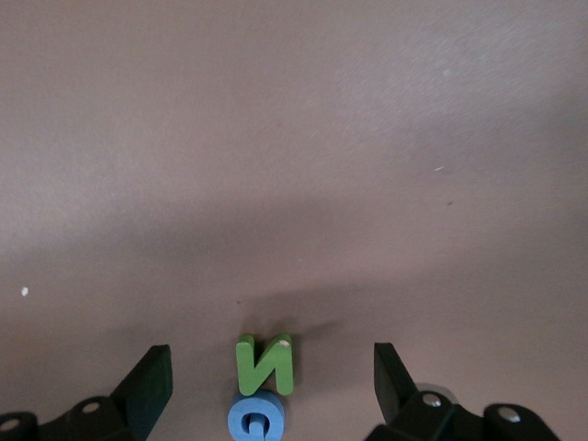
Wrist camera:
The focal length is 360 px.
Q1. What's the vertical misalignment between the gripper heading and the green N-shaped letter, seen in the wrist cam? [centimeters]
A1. 1.5 down

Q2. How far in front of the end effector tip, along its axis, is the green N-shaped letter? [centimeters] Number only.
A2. 2.2

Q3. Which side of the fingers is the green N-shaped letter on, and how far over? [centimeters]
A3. 0.1 to the right

